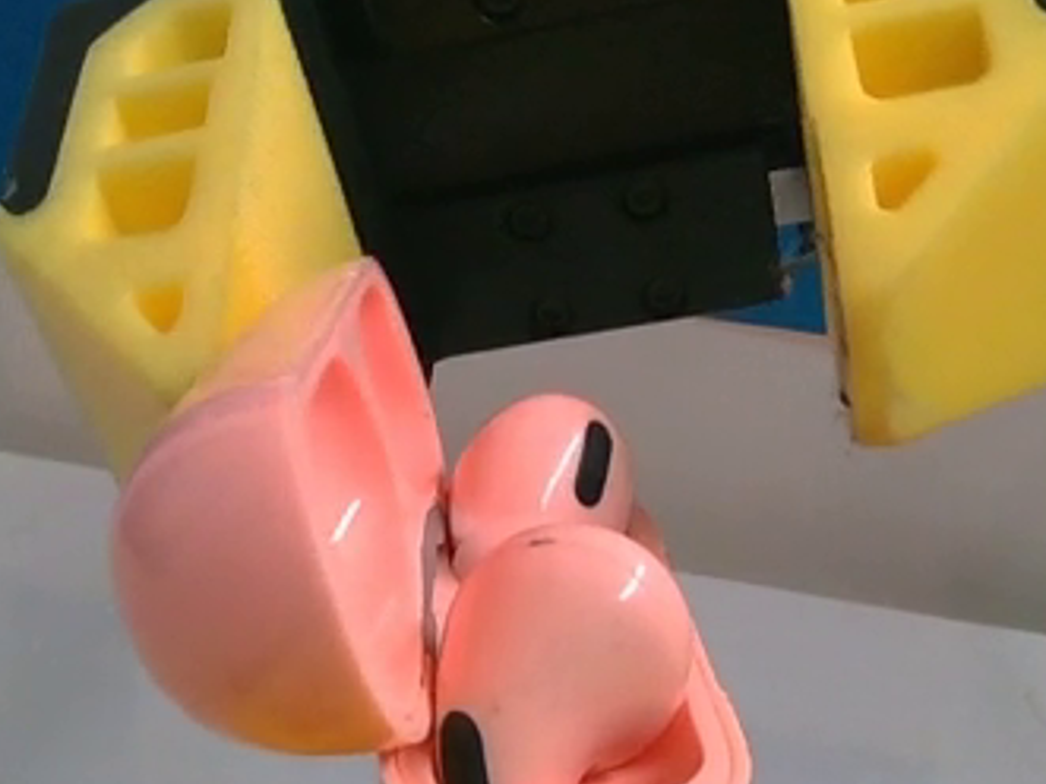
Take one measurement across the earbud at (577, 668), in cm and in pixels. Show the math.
Real size ≈ 1.4 cm
Opposite edges: (437, 668), (690, 668)
Size in pixels = 690 - 437 = 253 px
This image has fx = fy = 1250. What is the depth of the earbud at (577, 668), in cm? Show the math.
Distance = focal length * real size / size in pixels = 1250 * 1.4 / 253 = 6.9 cm
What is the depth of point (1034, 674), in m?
0.59
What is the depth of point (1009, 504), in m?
0.68
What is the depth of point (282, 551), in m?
0.06
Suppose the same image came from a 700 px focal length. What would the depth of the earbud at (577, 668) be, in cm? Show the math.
Distance = focal length * real size / size in pixels = 700 * 1.4 / 253 = 3.9 cm
